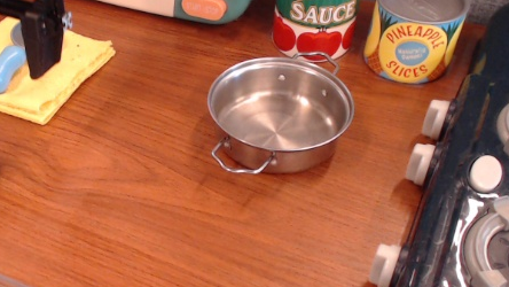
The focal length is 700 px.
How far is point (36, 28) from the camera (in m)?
0.434
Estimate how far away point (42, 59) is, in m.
0.451
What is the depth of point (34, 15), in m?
0.429
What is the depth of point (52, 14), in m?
0.435
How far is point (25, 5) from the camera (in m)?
0.444
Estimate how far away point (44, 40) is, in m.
0.439
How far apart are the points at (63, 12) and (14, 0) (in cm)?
3.8
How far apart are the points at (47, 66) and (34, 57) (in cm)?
1.7
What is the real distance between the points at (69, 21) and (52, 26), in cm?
1.1
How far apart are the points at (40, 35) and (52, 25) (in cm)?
1.0
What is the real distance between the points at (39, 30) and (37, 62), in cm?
2.7
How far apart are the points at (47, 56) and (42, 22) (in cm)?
3.7
